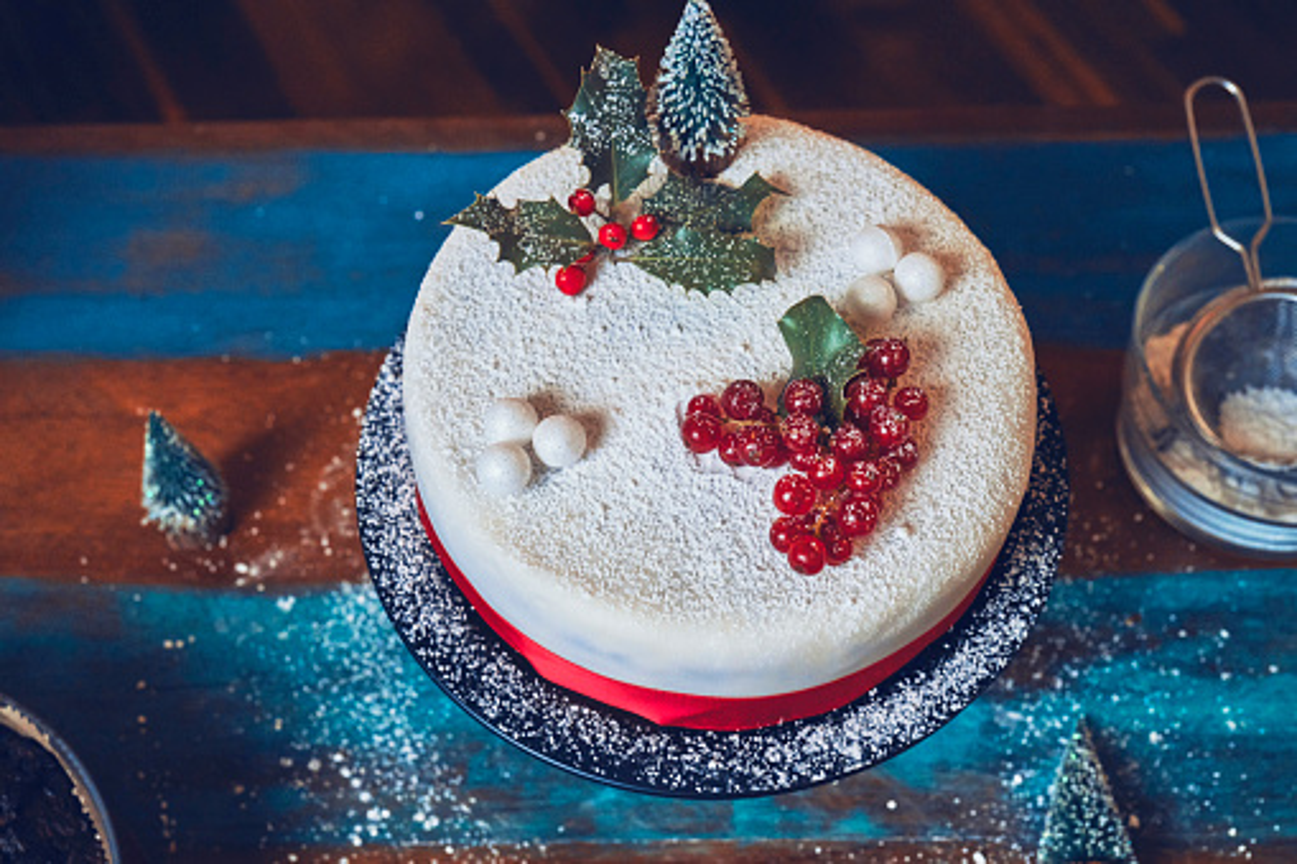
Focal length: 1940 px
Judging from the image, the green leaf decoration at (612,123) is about 2.0 inches long.
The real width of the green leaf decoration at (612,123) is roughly 1.0 inches.
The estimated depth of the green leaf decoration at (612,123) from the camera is 24.9 inches.
